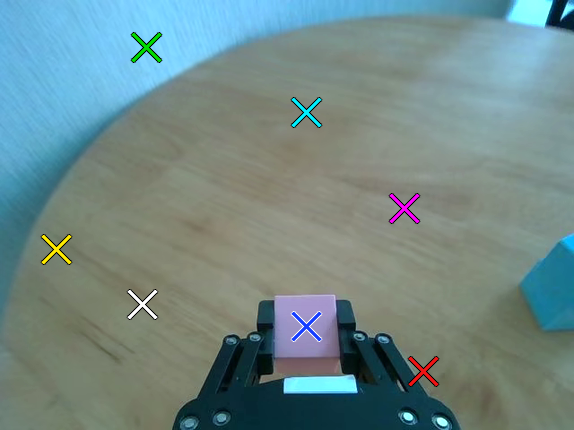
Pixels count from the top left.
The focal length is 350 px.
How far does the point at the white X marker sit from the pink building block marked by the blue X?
133 millimeters.
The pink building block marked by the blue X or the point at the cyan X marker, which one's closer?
The pink building block marked by the blue X.
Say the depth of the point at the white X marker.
240 millimeters.
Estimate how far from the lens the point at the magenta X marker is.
260 millimeters.
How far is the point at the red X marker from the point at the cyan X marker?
250 millimeters.
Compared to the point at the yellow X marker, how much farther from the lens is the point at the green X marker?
104 millimeters.
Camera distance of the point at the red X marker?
192 millimeters.
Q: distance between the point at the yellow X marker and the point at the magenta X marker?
274 millimeters.
